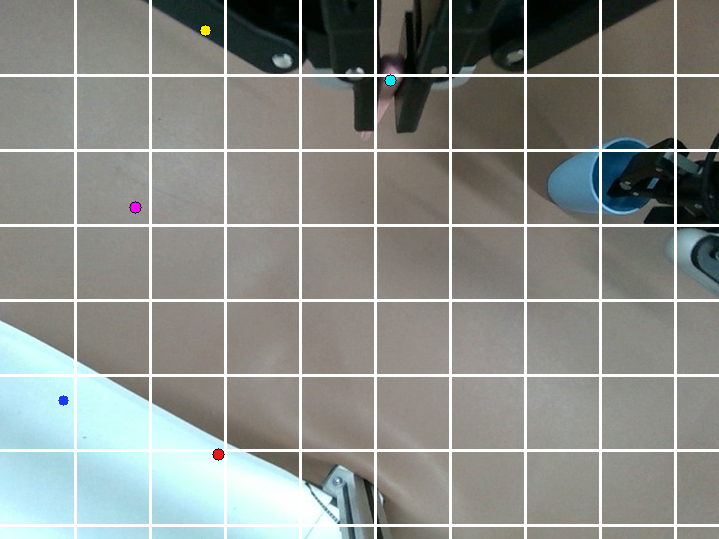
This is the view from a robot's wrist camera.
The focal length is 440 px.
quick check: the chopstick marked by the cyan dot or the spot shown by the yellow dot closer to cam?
the spot shown by the yellow dot
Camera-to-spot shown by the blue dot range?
0.491 metres
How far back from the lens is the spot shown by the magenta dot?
0.485 metres
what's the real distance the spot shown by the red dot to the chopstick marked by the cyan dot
0.507 metres
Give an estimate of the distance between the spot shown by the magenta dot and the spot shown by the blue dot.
0.236 metres
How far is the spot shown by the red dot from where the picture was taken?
0.517 metres
